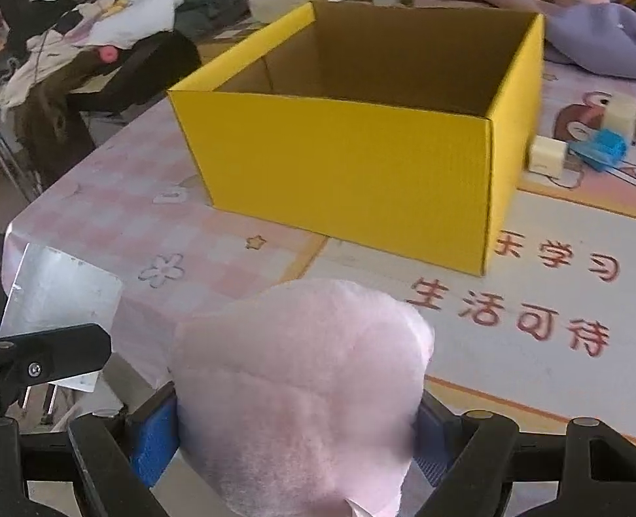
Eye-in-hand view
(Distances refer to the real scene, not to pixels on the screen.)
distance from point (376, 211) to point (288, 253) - 79 millimetres
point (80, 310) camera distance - 179 millimetres
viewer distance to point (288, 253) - 367 millimetres
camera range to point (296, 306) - 116 millimetres
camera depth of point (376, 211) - 326 millimetres
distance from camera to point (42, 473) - 72 millimetres
